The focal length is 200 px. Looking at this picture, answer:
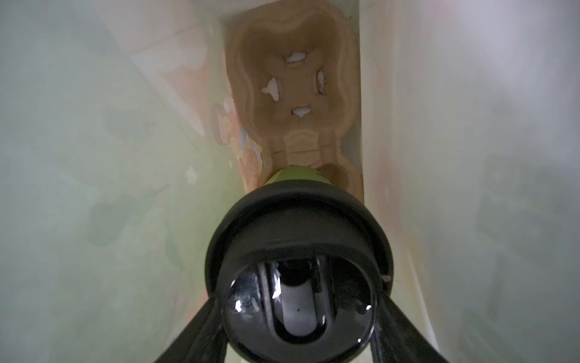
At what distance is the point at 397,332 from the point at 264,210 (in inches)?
2.59

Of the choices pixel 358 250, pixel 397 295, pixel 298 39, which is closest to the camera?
pixel 358 250

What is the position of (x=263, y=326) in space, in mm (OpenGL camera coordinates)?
(-13, -52, -77)

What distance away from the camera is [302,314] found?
77 millimetres

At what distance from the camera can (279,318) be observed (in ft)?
0.252

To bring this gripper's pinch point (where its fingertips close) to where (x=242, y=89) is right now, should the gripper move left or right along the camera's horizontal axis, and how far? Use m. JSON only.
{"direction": "left", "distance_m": 0.047}

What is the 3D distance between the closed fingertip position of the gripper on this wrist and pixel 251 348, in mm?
26

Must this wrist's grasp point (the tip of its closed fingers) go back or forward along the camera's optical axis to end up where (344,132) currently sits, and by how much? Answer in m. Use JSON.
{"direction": "forward", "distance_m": 0.094}

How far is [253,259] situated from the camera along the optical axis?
0.069 meters

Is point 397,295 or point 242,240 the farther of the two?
point 397,295

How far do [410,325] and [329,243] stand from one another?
0.045m

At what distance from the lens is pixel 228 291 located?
73 millimetres

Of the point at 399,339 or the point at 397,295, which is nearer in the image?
the point at 399,339

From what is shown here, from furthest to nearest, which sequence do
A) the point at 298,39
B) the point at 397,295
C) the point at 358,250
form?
1. the point at 298,39
2. the point at 397,295
3. the point at 358,250

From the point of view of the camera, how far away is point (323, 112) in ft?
0.657

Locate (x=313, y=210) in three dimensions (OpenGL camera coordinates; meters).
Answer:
(0.006, -0.012, -0.081)

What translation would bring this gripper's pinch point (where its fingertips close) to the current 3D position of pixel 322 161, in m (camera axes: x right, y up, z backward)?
(0.024, 0.066, -0.104)

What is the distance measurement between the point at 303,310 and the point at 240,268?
1.12 inches

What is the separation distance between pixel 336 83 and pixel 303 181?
0.411 feet

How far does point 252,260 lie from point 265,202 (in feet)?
0.070

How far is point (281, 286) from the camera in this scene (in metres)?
0.074

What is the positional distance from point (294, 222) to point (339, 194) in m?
0.022

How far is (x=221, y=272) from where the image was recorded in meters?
0.073

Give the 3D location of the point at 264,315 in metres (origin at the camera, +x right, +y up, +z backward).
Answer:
(-0.013, -0.048, -0.076)

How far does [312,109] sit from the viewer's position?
0.205m

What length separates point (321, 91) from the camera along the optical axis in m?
0.200

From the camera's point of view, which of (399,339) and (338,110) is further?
(338,110)
